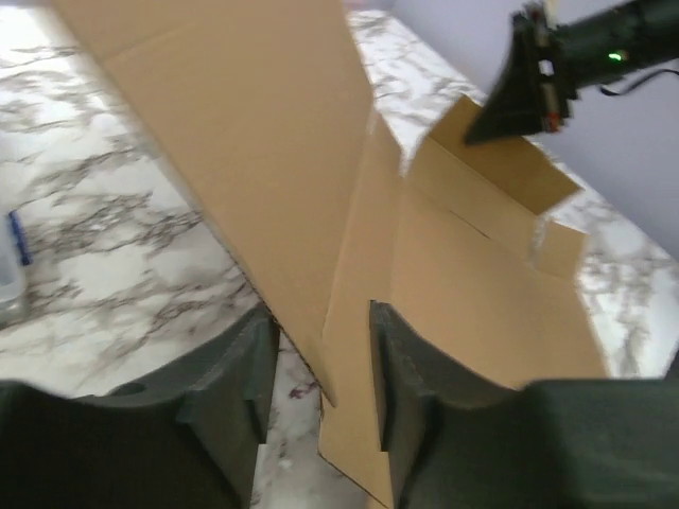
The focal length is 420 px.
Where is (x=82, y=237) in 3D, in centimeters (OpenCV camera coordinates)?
(-19.4, -1.7, 30.7)

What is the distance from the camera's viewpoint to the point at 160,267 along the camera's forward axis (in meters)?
0.31

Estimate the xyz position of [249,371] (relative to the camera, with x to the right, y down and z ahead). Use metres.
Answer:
(-0.025, 0.030, 0.110)

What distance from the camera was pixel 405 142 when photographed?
535 millimetres

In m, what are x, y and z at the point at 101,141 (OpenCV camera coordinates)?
(-0.215, -0.105, 0.366)

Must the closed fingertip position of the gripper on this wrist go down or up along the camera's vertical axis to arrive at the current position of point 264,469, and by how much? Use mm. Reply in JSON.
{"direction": "down", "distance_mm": 112}

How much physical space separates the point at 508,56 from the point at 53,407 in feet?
1.35

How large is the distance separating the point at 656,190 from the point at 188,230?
2.143ft

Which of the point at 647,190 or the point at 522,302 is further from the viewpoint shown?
the point at 647,190

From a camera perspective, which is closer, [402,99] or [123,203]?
[123,203]

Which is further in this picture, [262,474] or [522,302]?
[522,302]

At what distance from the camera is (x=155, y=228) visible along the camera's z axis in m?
0.33

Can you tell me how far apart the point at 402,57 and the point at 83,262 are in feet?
1.94

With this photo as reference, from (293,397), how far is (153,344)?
0.10 m

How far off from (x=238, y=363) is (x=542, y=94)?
370 millimetres

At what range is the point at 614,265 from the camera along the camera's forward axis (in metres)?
0.54

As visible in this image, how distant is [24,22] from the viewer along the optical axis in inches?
16.67

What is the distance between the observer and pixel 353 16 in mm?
723

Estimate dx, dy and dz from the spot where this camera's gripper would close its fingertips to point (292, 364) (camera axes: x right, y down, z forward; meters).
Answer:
(-0.031, 0.058, 0.156)

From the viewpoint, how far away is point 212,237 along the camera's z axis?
347 millimetres

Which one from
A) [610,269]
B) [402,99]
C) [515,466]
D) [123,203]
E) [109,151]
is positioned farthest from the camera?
[402,99]

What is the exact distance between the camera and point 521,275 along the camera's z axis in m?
0.42

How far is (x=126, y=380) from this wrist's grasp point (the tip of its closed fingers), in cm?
18.0

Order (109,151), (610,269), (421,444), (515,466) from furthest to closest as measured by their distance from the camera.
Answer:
1. (610,269)
2. (109,151)
3. (421,444)
4. (515,466)

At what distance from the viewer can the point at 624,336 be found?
0.46m

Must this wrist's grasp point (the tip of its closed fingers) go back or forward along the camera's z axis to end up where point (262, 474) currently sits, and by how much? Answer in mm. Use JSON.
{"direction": "forward", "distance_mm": 106}

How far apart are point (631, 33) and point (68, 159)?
464 millimetres
